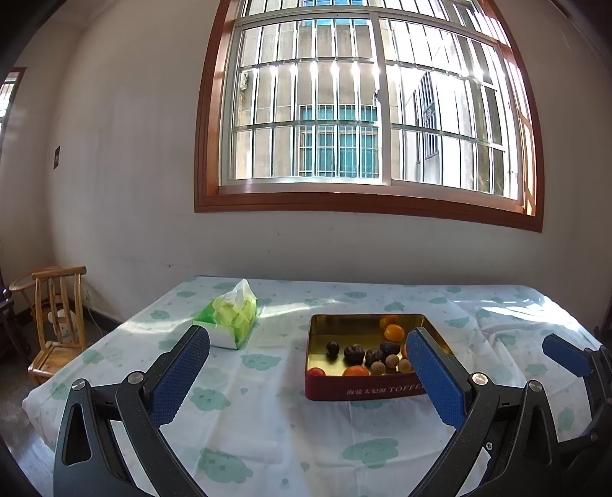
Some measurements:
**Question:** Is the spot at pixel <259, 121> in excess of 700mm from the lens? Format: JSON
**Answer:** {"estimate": true}

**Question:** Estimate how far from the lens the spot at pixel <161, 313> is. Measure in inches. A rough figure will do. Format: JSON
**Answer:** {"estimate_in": 20}

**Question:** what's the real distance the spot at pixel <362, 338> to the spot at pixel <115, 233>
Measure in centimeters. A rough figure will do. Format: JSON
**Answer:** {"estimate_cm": 138}

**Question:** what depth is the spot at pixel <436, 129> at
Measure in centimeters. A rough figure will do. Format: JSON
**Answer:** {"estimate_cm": 85}

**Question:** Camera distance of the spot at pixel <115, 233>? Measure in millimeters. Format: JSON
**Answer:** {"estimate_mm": 1019}

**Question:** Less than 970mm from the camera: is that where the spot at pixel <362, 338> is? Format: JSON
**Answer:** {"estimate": true}

